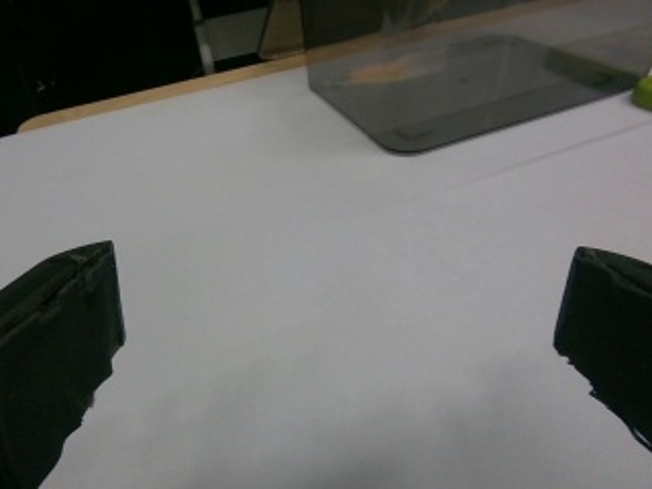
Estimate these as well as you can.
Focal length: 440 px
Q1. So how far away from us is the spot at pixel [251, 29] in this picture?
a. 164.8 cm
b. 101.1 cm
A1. a. 164.8 cm

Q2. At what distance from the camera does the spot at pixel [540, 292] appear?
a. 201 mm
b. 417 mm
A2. a. 201 mm

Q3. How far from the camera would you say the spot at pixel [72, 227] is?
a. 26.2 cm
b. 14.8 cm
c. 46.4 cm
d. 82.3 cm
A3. a. 26.2 cm

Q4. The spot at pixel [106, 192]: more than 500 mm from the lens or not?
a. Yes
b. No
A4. b. No

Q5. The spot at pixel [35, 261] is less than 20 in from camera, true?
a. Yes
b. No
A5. a. Yes

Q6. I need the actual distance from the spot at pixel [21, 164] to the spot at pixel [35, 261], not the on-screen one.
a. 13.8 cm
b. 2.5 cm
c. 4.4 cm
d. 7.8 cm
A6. a. 13.8 cm

